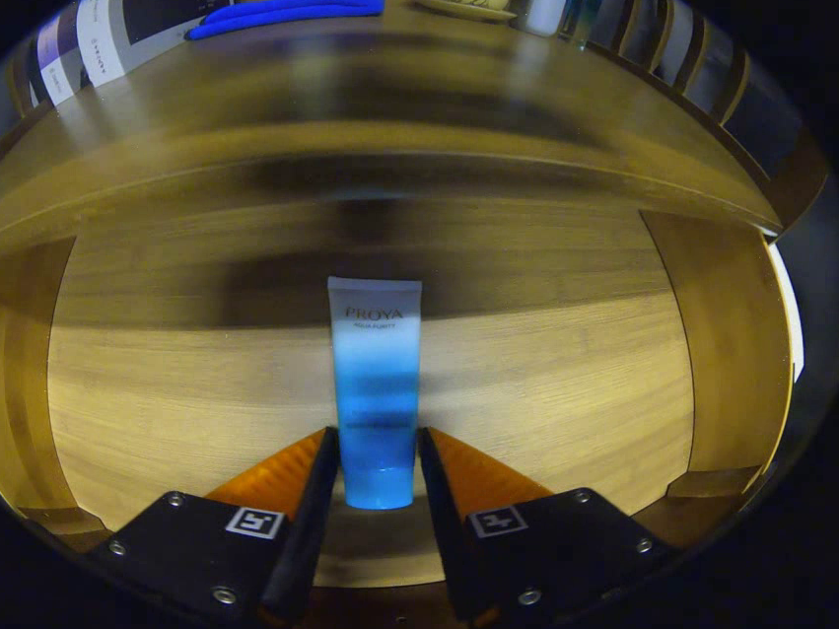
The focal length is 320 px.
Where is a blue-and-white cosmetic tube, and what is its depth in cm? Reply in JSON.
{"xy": [377, 354], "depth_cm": 14.4}
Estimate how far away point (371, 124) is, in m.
0.19
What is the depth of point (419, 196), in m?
0.19
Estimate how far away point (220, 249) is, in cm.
17.0
